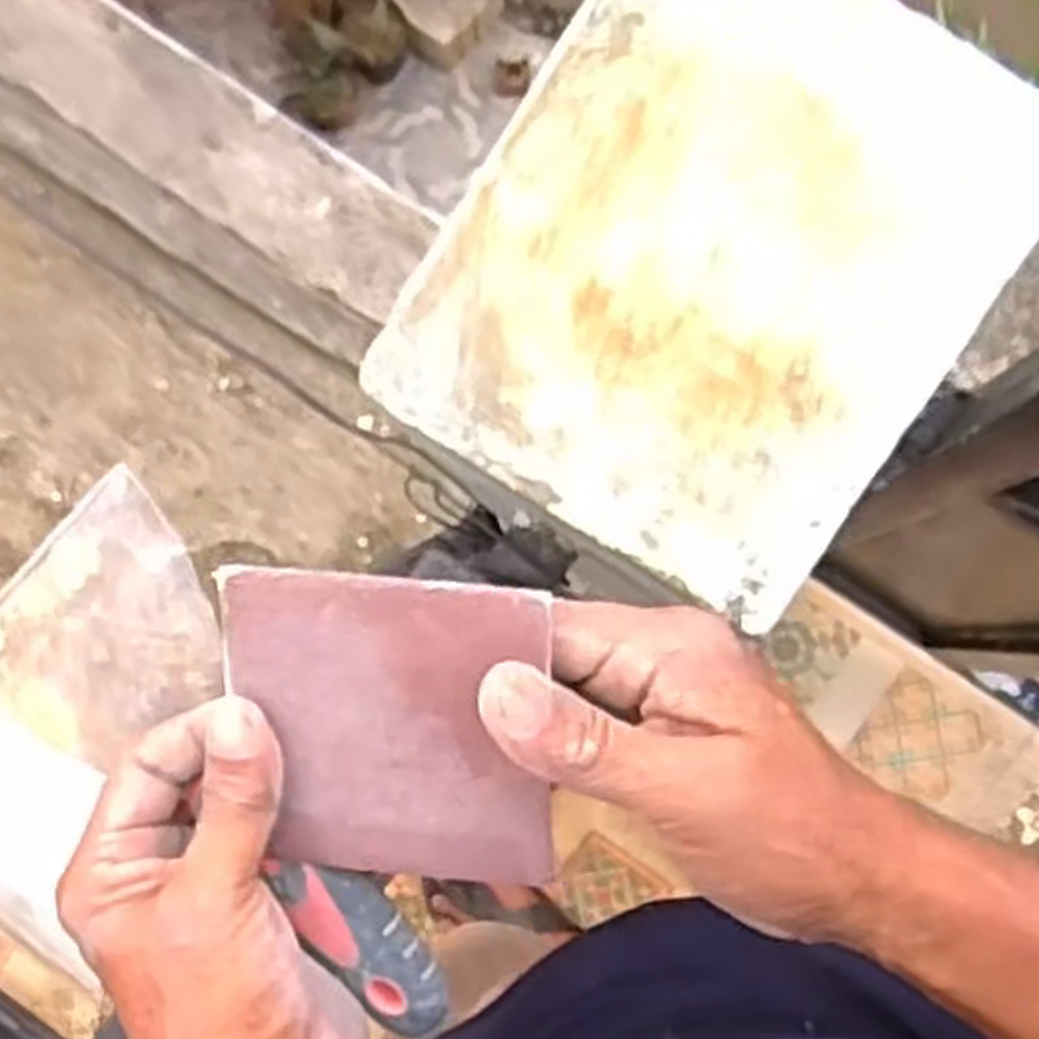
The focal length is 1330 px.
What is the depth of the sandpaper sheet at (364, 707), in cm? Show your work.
Edge pixels: (225, 671), (550, 671)
True span: about 9.7 cm
Span in the image = 550 - 225 = 325 px
Depth = focal length * true span / span in the image = 1330 * 9.7 / 325 = 39.7 cm
